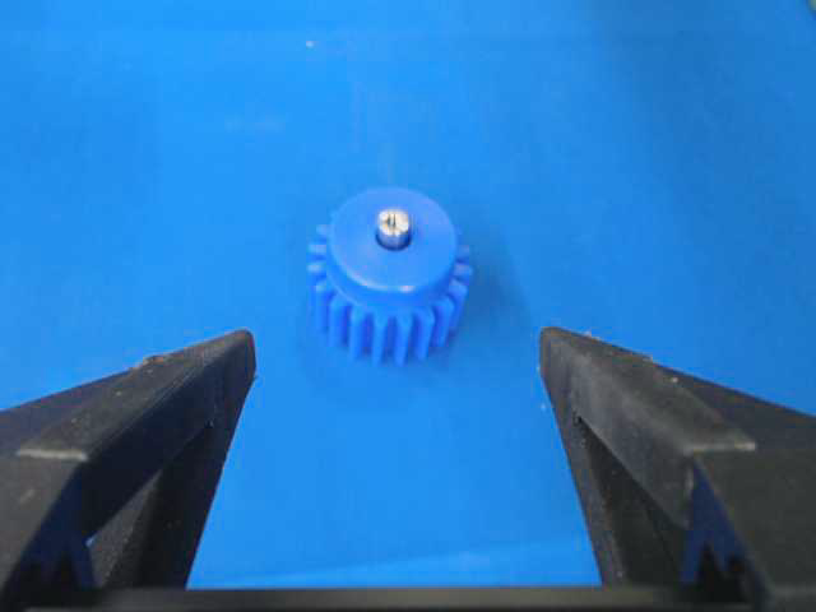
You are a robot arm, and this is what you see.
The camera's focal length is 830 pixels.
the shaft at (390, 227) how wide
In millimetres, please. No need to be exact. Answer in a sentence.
I'd estimate 13 millimetres.

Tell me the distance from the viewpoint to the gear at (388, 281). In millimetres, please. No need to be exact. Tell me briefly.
Approximately 299 millimetres.

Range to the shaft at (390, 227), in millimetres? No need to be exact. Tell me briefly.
Depth: 307 millimetres.

